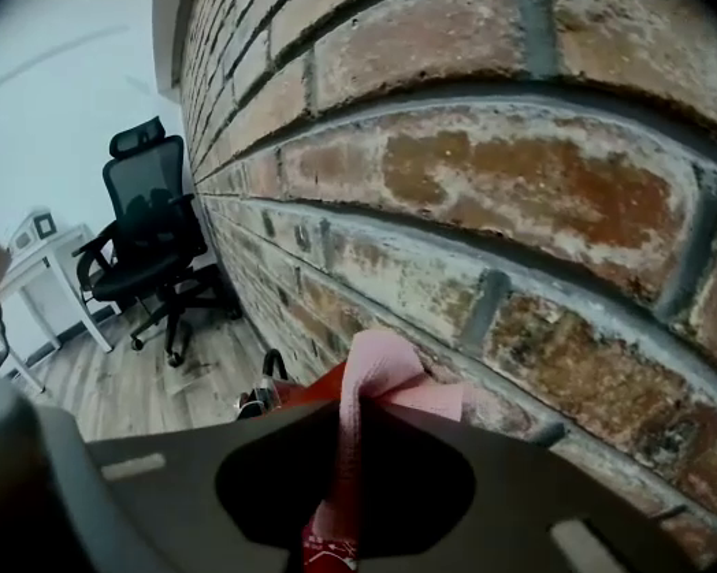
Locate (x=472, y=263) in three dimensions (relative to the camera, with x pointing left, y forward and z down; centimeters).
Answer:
(-4.7, 8.0, -1.0)

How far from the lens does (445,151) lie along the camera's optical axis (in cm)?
7.0

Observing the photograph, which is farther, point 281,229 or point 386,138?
point 281,229

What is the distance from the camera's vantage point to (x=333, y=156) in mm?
115

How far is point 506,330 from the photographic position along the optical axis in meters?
0.077

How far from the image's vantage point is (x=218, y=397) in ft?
2.068

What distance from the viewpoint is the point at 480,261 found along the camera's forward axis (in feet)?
0.253

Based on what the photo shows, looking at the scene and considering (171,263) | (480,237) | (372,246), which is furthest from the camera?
(171,263)

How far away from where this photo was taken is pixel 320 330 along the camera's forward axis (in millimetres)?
239

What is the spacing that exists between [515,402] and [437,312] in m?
0.063

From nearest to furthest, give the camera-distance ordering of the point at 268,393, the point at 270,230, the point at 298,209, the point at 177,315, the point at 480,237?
the point at 480,237 → the point at 298,209 → the point at 268,393 → the point at 270,230 → the point at 177,315

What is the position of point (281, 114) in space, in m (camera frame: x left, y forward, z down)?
(0.061, 0.135, -0.140)

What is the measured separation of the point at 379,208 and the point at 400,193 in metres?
0.016

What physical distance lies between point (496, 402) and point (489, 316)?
0.053 meters

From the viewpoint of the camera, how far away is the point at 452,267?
0.288 feet

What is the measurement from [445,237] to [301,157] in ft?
0.398

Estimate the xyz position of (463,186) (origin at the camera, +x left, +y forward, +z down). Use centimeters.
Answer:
(-4.0, 7.1, -3.9)

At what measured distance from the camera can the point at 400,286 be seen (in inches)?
4.59

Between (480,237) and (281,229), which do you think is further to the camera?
(281,229)

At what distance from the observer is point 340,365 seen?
5.79 inches

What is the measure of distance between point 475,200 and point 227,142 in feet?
1.215

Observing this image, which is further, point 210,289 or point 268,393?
point 210,289
